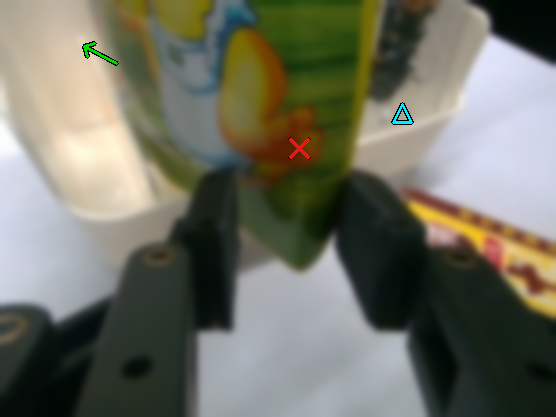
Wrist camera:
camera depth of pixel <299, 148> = 9.2 cm.
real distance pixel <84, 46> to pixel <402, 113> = 19.3 cm.
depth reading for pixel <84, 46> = 21.1 cm.
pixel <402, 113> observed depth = 23.4 cm.
